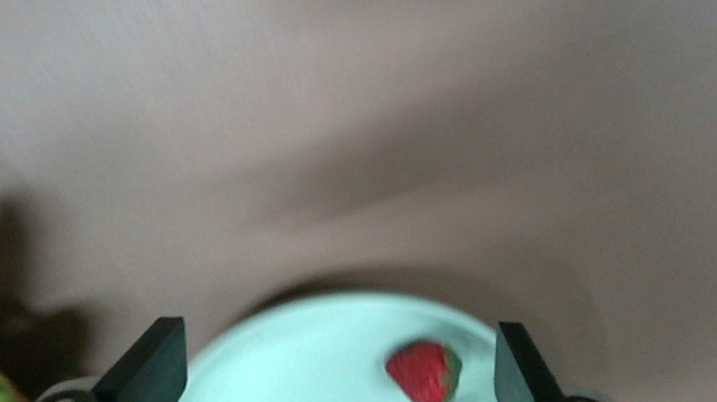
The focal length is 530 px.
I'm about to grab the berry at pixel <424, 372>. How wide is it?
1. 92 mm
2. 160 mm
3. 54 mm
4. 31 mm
4
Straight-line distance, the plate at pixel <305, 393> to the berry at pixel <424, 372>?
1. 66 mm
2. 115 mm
1
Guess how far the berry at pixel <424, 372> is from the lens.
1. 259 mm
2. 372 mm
1
